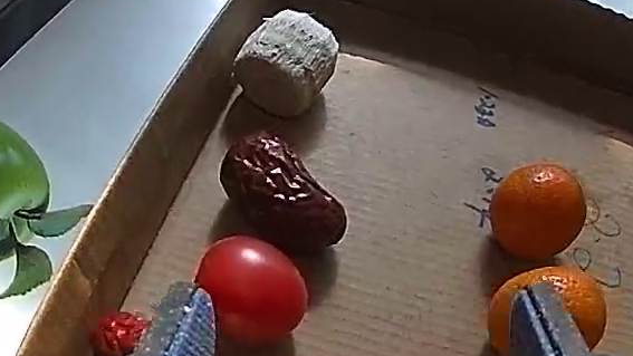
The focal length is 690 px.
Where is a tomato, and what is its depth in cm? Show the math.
Pixel: (252, 289)
Edge pixels: (228, 236), (280, 343)
Apparent span = √((280 − 228)² + (343 − 236)²) = 119 px
True span ≈ 3.3 cm
Depth = focal length × true span / apparent span = 690 × 3.3 / 119 = 19.1 cm
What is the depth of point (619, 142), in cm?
28.6
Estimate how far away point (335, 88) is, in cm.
27.1
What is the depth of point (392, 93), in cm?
27.6
